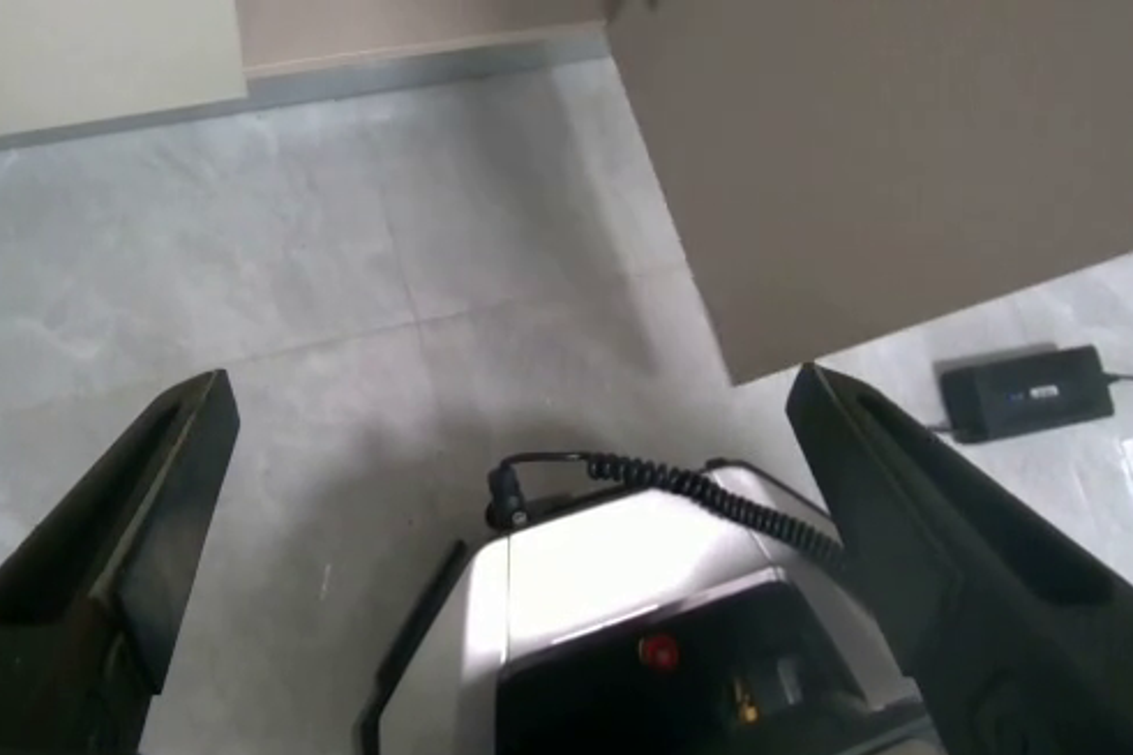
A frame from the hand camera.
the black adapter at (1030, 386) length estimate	8.0 inches
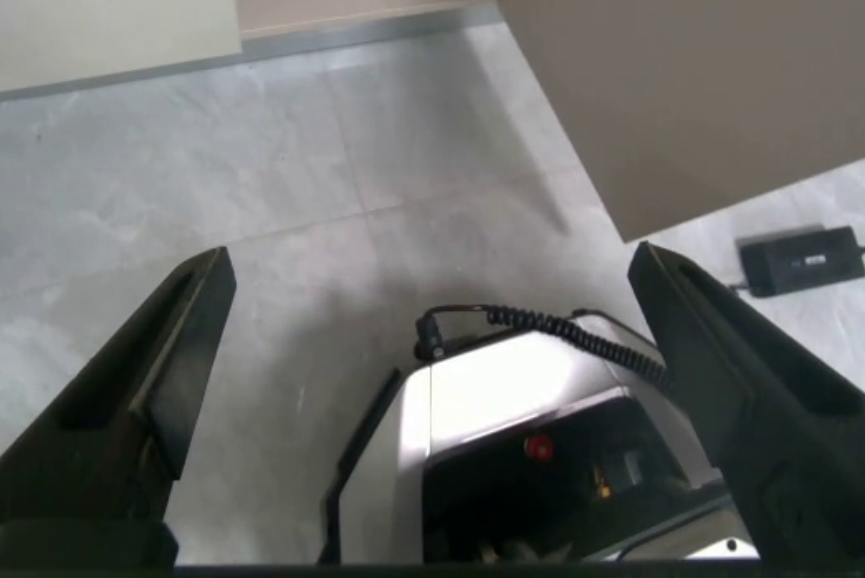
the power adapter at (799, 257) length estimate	8.2 inches
